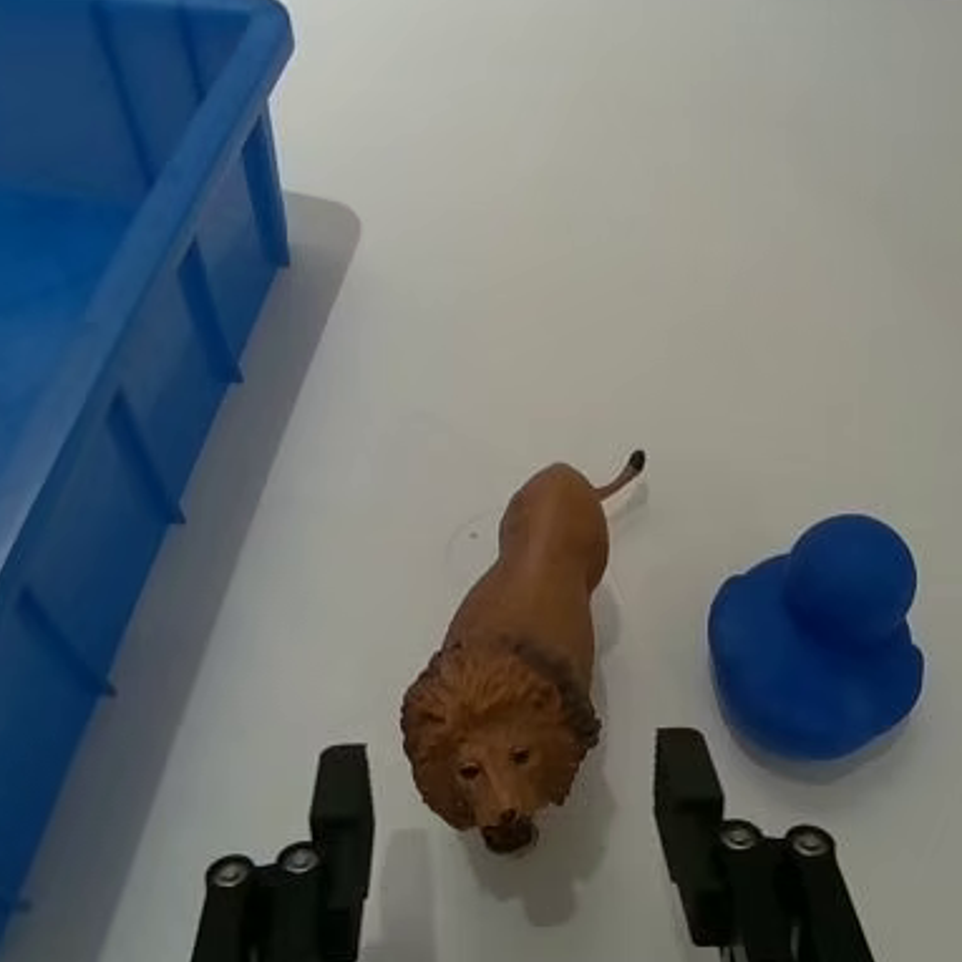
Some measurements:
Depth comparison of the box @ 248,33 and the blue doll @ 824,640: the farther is the box.
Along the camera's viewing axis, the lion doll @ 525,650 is 16.7 cm out.
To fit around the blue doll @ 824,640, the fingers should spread 4.1 cm.
